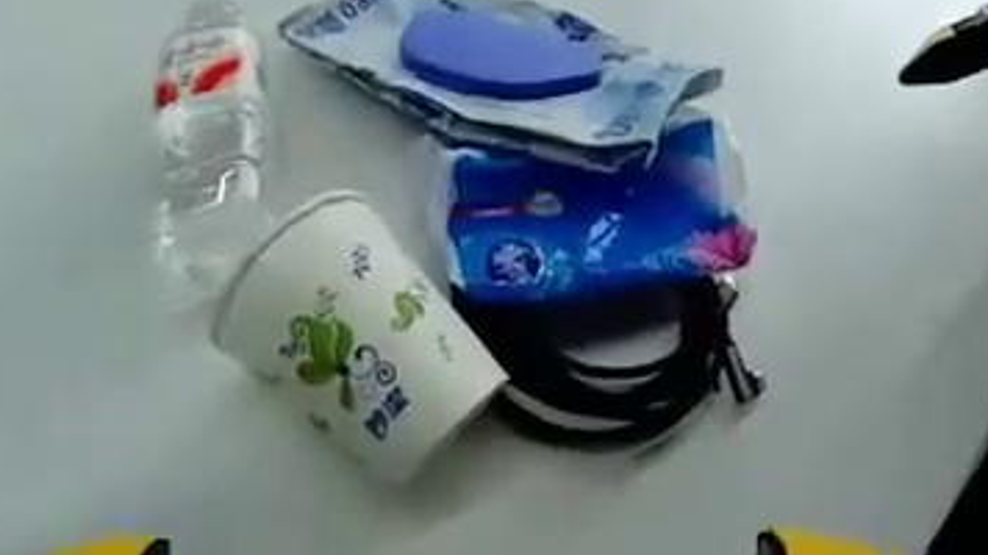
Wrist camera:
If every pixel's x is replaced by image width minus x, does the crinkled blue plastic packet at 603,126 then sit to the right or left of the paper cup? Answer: Left.
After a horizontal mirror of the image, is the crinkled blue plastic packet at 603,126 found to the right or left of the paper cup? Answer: Left.
